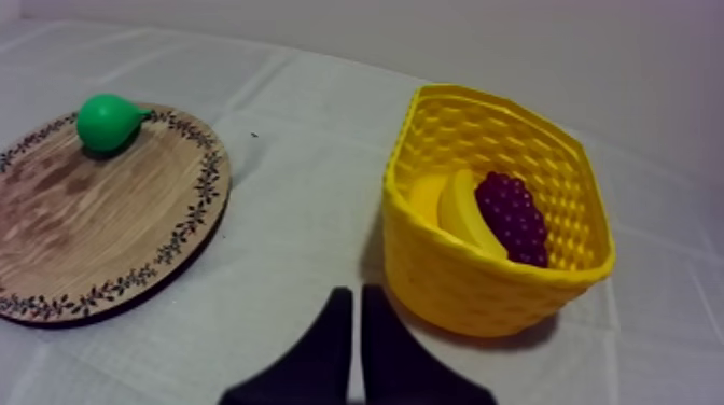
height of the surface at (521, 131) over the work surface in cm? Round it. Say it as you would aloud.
Eight centimetres
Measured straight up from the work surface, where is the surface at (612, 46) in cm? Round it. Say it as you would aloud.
Fifteen centimetres
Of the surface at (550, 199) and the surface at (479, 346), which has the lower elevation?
The surface at (479, 346)
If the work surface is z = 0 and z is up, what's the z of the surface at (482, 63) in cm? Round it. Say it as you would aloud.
Five centimetres
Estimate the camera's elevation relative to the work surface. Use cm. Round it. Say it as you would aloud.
Twenty-eight centimetres
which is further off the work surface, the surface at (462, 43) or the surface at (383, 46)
The surface at (462, 43)
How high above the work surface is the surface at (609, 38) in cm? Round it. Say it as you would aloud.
Sixteen centimetres
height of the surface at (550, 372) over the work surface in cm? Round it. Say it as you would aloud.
Zero centimetres
